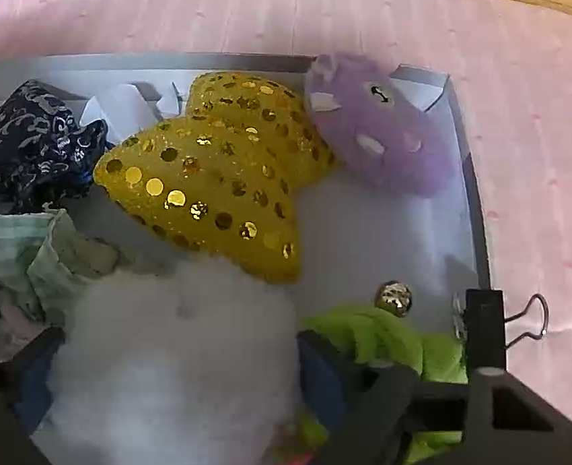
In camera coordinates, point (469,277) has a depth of 19.3 centimeters.
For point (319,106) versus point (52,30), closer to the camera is point (319,106).
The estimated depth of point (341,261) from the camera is 21.6 centimeters.
